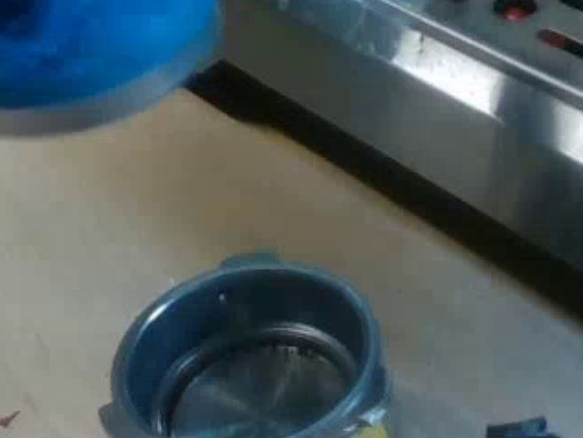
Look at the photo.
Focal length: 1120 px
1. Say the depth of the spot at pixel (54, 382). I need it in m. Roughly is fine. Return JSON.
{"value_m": 0.29}
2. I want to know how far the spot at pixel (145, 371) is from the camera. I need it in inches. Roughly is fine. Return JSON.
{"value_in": 10}
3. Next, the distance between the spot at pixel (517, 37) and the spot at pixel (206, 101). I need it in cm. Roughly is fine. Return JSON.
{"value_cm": 12}
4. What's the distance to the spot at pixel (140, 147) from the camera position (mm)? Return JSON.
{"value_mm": 357}
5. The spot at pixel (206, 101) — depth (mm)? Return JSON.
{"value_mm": 370}
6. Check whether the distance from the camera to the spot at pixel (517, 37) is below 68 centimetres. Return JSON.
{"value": true}
